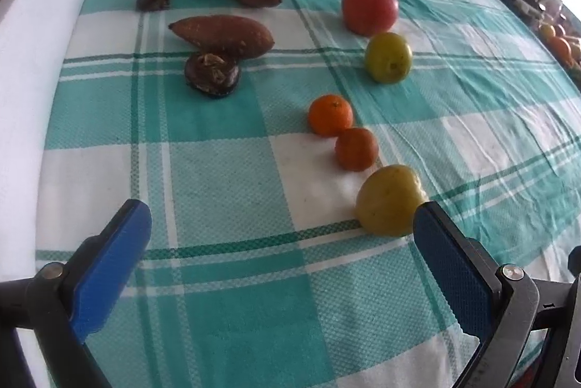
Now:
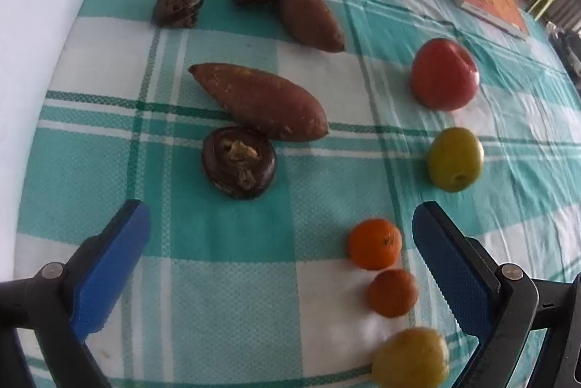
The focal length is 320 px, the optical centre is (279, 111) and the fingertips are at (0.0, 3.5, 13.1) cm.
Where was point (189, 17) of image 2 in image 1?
out of view
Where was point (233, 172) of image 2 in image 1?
[208, 73]
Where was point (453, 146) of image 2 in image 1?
[383, 45]
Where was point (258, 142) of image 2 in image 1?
[224, 56]
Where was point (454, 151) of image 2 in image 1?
[384, 48]
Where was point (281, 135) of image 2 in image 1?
[240, 50]
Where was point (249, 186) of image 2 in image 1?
[221, 81]
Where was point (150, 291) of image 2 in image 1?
[154, 168]
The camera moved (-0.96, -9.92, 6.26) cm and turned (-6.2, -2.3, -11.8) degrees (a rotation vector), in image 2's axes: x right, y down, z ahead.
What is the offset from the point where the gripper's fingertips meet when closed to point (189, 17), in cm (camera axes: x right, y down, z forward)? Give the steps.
Same point in image 1: out of view, so can't triangulate
Depth by eye ≈ 23.6 cm
Right of the camera ≈ -7.0 cm
Down from the camera ≈ -7.3 cm
From the fingertips = (right, down, depth) - fingertips = (-7.0, -7.3, 23.6) - (0.0, 3.5, 13.1) = (-7.0, -10.8, 10.5) cm
Would closing now pinch that exact spot? no
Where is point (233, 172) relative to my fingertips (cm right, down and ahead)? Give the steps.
Same point in image 1: (208, 73)
Lens distortion: small
Corrected for the turn = (208, 73) rotated by (6.2, 2.3, 11.8) degrees = (233, 25)
Disparity in y = 25 - 172 = -147 px
Pixels from centre = 25 - 111 = -86 px
Depth = (focal length * move down - pixels from centre * move ahead) / disparity = (320 * (-9.92) - (-86) * 6.26) / (-147) = (-3174.4 - (-538.36)) / (-147) = -2636.04 / (-147) = 17.9 cm
Right of the camera = (x - centre x) * depth / focal length = (233 - 279) * 17.9 / 320 = -2.6 cm
Down from the camera = (y - centre y) * depth / focal length = (172 - 111) * 17.9 / 320 = 3.4 cm
From the fingertips = (right, down, depth) - fingertips = (-2.6, 3.4, 17.9) - (0.0, 3.5, 13.1) = (-2.6, -0.1, 4.8) cm
Would closing now pinch that exact spot? no
